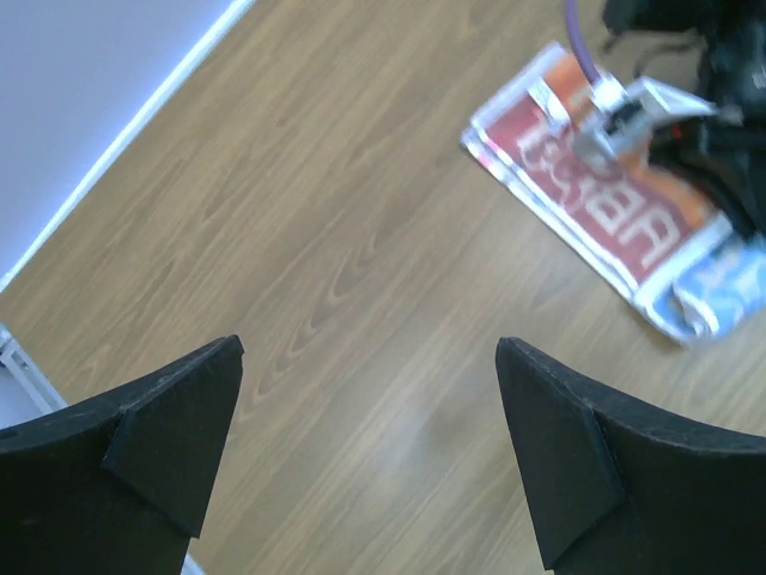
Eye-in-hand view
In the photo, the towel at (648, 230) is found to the right of the gripper.
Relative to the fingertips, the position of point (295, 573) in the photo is lower.
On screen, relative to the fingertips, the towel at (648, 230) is higher.
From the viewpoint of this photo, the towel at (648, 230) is 381 millimetres away.
